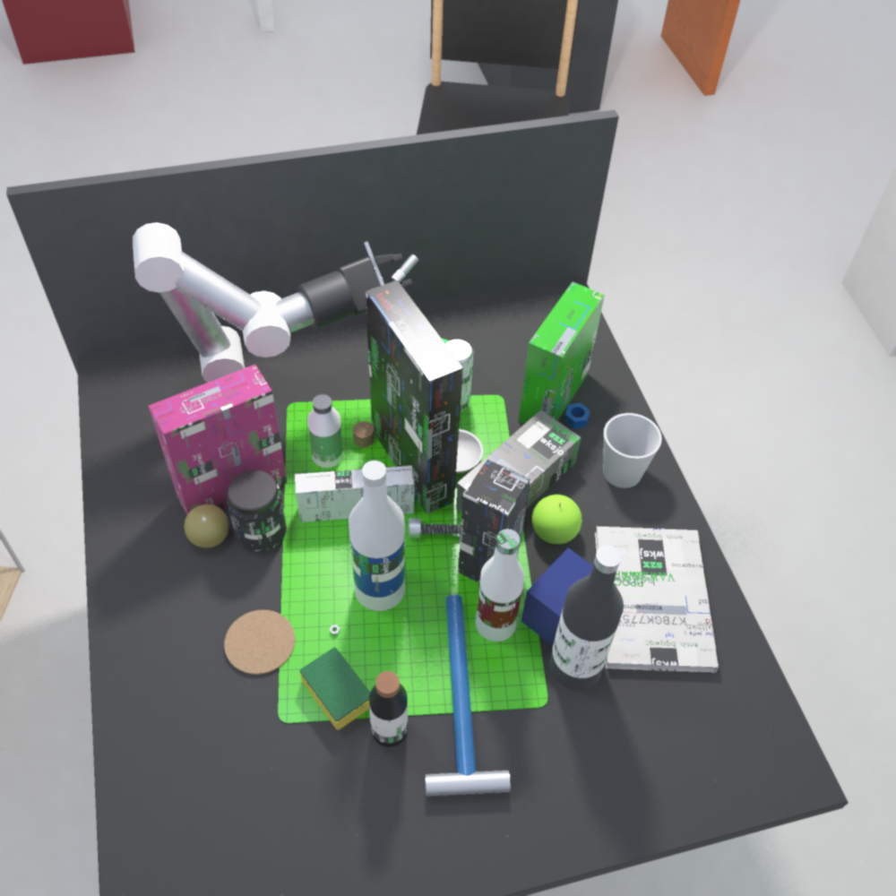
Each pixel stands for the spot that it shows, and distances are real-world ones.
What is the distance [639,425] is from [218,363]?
2.258 feet

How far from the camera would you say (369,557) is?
1350 mm

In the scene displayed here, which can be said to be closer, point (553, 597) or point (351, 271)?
point (553, 597)

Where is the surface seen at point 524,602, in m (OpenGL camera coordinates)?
(0.111, -0.223, -1.418)

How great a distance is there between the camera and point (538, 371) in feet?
5.208

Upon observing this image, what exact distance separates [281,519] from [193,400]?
22.6cm

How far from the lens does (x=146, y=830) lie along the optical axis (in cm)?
126.5

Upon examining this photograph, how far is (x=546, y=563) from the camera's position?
1530 millimetres

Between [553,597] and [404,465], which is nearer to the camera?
[553,597]

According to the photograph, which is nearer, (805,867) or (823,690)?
(805,867)

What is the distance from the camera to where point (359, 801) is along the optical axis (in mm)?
1295

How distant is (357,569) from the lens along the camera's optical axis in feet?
4.578

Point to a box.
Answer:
(489, 514)

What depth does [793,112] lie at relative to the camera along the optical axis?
12.390 ft

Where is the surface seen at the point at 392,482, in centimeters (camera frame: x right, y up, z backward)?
(-8.5, -5.3, -151.3)

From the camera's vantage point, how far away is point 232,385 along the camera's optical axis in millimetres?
1432

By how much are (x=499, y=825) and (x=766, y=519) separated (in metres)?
1.562

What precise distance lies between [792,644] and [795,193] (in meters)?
1.799
